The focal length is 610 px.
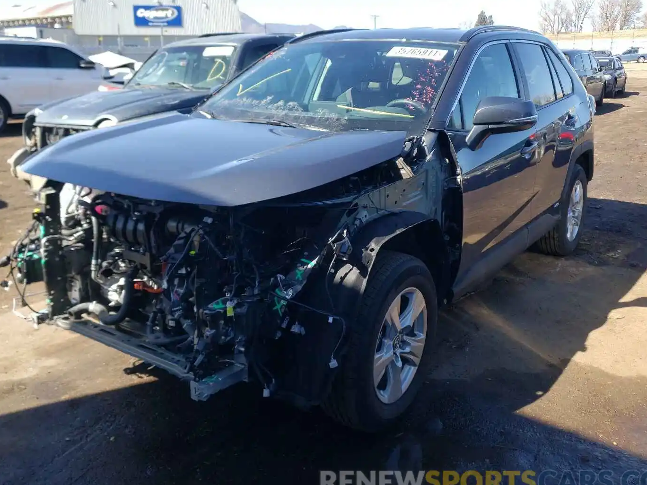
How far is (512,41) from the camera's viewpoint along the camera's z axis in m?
4.61

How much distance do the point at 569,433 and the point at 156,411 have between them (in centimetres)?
224

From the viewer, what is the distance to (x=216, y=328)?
2666mm

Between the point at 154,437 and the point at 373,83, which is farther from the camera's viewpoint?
the point at 373,83

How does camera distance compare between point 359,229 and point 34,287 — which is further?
point 34,287

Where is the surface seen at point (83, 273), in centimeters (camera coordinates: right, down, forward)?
(-130, 17, 335)

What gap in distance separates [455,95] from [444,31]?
771 millimetres

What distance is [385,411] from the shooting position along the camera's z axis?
315 cm

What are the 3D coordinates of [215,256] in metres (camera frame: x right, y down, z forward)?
(-0.48, 0.06, 2.74)

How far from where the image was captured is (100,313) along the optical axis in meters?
3.20

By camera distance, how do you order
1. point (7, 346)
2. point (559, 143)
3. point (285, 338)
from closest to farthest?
point (285, 338)
point (7, 346)
point (559, 143)

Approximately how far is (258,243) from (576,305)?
10.3 feet

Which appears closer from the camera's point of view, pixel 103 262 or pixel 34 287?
pixel 103 262

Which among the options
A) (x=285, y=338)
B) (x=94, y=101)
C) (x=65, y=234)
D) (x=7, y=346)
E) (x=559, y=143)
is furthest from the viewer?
(x=94, y=101)

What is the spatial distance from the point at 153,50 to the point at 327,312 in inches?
1214

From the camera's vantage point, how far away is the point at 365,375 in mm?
2919

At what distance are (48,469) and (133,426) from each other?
1.51 feet

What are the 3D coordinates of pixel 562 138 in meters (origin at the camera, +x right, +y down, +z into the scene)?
(2.01, -0.87, 5.12)

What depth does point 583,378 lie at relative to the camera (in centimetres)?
385

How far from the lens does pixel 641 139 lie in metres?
13.6

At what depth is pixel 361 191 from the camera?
3.07 meters

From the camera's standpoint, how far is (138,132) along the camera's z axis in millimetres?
3489

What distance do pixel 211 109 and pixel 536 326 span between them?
284 centimetres
